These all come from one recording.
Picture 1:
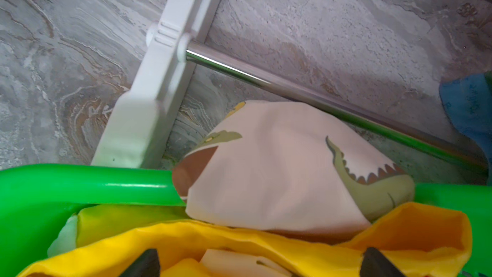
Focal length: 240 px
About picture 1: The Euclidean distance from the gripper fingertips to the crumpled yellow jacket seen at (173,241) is 0.059 m.
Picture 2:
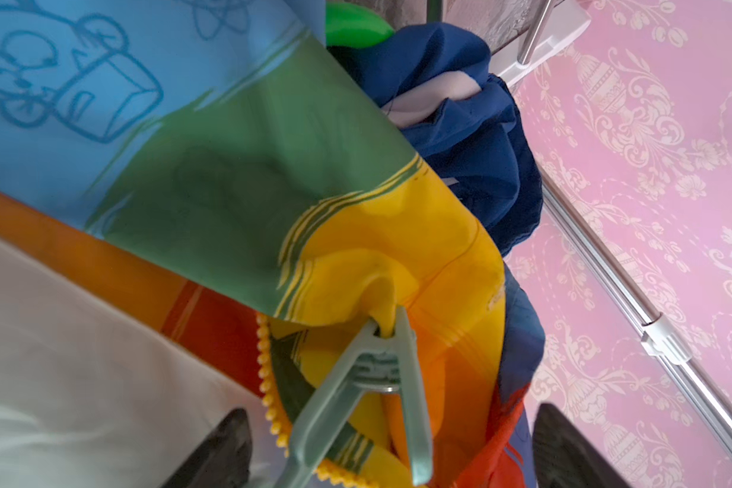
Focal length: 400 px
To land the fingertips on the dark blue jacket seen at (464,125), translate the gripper 0.037 m right, 0.025 m up and 0.143 m forward.
